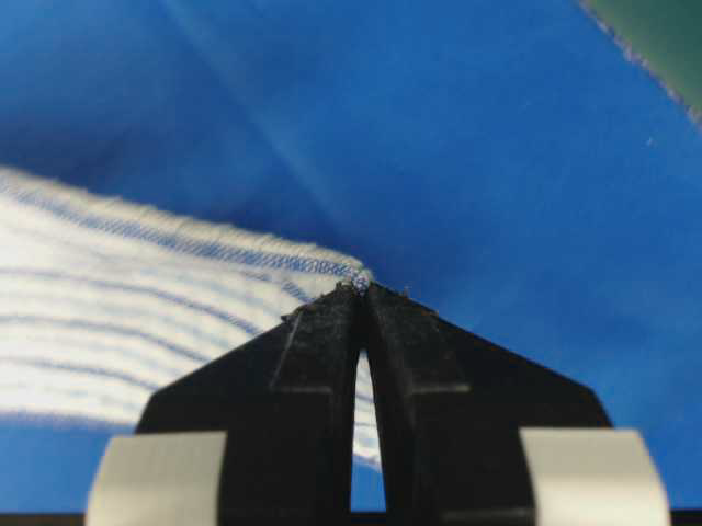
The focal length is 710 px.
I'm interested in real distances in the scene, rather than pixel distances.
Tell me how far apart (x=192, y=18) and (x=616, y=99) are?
21.8cm

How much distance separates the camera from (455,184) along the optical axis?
1.103 feet

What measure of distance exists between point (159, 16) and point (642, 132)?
0.249m

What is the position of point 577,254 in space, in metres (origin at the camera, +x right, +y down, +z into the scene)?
(0.105, -0.008, 0.323)

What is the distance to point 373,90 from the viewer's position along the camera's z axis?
1.157 feet

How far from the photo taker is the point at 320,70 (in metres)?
0.357

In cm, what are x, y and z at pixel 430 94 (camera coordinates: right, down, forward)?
(4.1, -8.8, 35.0)

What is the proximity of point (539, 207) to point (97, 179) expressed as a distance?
0.212m

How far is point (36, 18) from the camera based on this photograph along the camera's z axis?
37.6cm

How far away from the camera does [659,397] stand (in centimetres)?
30.3

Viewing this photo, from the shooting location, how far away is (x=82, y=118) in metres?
0.357

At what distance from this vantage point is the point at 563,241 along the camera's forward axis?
0.325m

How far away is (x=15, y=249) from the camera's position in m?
0.316

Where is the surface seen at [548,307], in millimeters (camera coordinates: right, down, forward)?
(90, 15, 317)

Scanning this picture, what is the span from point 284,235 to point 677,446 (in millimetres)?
193

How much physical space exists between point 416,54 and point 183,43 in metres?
0.119

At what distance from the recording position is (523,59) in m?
0.352

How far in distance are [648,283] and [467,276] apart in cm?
8.0
